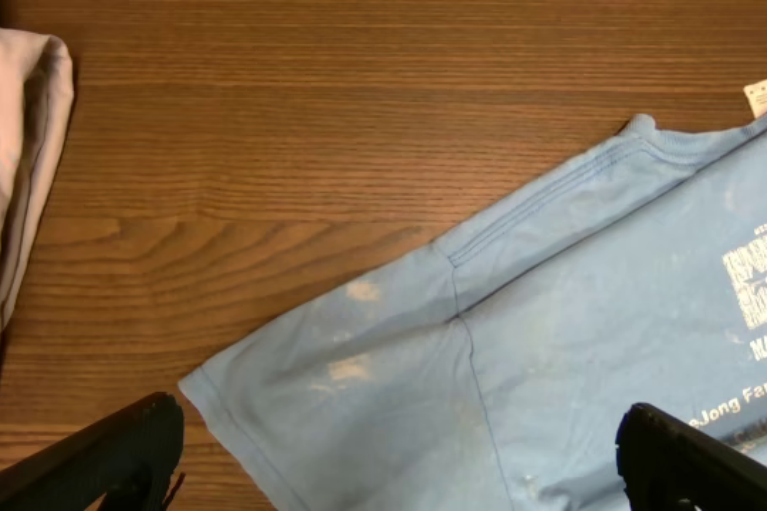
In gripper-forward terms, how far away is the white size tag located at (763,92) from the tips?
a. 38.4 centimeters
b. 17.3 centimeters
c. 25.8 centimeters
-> c
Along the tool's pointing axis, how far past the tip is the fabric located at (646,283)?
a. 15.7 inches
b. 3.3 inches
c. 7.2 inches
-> c
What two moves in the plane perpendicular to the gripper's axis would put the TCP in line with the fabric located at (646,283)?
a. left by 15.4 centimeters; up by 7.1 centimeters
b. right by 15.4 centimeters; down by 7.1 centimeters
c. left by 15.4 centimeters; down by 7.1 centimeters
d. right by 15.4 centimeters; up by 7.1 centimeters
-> b
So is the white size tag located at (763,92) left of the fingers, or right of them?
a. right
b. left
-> a
